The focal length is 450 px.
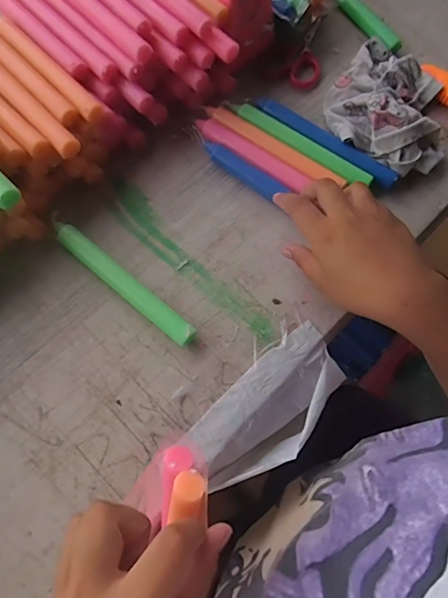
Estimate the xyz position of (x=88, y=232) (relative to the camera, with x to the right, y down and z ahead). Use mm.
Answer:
(-127, -63, 427)

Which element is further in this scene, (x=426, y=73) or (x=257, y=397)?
(x=426, y=73)

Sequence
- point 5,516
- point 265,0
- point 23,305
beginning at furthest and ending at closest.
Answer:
1. point 265,0
2. point 23,305
3. point 5,516

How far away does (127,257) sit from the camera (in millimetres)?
419

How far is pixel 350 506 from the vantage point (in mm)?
280

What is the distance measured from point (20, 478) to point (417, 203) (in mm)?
427

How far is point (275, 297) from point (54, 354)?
0.648 feet

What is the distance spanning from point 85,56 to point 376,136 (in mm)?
287

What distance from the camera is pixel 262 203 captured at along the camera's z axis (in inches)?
17.11

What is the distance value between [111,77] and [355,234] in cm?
27.3

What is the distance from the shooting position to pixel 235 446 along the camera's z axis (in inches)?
14.66

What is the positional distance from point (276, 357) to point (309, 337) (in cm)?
3.5

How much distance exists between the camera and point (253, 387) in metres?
0.38

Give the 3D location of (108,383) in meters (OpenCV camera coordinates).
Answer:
(-0.096, 0.070, 0.380)

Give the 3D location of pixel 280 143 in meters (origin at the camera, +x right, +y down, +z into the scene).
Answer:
(0.056, -0.155, 0.447)

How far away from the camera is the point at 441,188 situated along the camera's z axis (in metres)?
0.45

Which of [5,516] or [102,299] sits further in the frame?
[102,299]

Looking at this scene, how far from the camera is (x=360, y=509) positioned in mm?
271

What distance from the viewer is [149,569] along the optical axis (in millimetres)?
213

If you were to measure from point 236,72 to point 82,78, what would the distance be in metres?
0.16

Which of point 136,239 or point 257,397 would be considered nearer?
point 257,397

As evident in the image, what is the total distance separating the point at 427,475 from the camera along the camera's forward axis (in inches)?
10.16

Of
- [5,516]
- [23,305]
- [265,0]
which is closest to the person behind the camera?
[5,516]
